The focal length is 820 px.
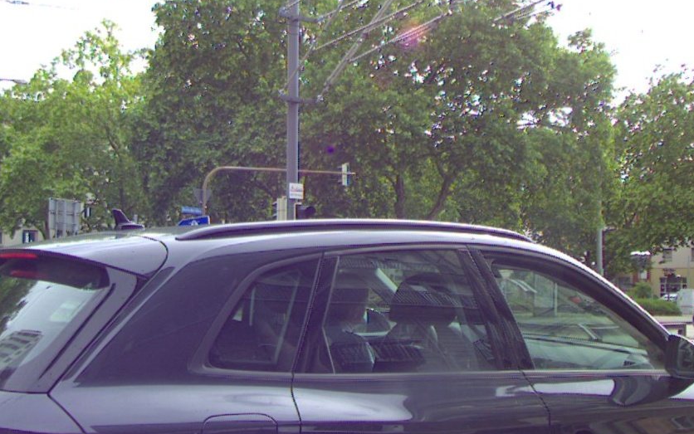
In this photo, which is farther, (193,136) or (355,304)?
(193,136)

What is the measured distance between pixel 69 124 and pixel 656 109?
55.1 meters

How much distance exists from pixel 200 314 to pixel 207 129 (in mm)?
44859

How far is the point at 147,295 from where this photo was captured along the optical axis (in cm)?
211

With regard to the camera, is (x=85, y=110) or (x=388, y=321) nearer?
(x=388, y=321)

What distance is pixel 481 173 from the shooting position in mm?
44796

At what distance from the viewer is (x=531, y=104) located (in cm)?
5076

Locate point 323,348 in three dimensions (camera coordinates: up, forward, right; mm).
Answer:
(-567, 3645, -111)

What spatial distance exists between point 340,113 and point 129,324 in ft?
116

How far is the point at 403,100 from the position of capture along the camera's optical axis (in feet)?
121

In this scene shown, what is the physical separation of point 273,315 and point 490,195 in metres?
51.7

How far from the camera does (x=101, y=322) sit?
6.67 ft

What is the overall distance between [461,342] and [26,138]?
59.8 metres

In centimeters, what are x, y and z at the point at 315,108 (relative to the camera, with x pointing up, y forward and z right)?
(480, 3830, -157)

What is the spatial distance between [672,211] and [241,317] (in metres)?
80.9

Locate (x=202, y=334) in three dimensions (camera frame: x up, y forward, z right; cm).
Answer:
(-31, 218, -40)

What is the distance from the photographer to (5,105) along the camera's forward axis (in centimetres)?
6552

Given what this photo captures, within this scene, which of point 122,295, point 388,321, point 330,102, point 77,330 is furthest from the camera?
point 330,102

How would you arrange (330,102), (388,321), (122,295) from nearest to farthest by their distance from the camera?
(122,295) < (388,321) < (330,102)

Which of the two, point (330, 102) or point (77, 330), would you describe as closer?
point (77, 330)

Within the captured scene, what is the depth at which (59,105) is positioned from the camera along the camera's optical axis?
54803mm

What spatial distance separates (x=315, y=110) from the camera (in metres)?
37.5

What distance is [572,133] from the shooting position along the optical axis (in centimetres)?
4505
